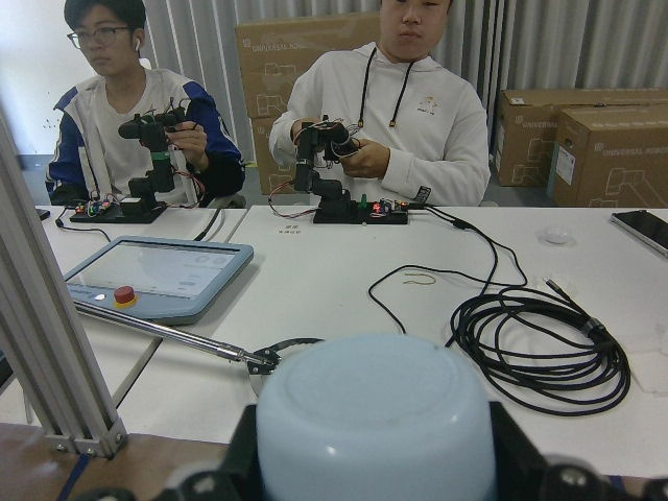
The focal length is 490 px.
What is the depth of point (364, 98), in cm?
128.4
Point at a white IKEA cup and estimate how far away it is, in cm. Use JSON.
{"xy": [372, 416], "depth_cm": 11.0}
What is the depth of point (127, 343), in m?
0.72
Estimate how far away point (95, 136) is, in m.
1.38
